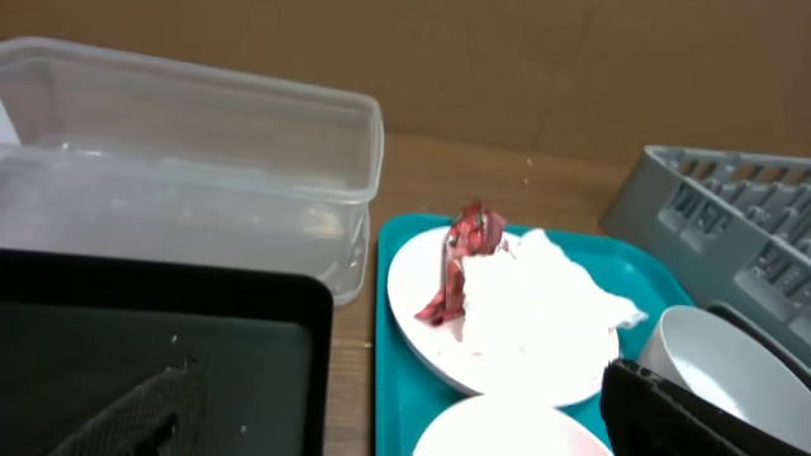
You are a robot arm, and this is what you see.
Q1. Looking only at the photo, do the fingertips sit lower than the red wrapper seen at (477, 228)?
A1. Yes

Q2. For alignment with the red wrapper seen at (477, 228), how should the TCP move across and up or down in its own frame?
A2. 6.3 cm right; 8.9 cm down

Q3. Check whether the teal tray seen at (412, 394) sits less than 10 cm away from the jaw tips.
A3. No

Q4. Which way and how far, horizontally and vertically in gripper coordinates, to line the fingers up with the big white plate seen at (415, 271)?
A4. 0.7 cm right; 11.4 cm down

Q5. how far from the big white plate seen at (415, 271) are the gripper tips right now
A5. 25.4 cm

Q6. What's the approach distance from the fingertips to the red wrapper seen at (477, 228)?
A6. 26.0 cm

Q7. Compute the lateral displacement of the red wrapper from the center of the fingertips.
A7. 6.3 cm right

